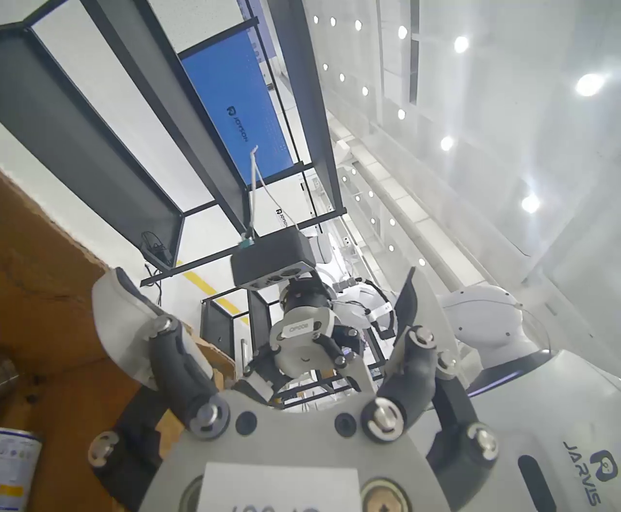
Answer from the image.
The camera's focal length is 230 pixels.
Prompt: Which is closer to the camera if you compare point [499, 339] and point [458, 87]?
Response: point [499, 339]

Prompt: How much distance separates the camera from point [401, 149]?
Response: 16.9 ft

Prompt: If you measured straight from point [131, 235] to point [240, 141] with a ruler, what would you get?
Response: 7.3 ft

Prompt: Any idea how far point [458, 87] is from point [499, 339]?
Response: 16.5 ft

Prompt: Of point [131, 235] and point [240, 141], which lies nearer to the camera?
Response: point [131, 235]

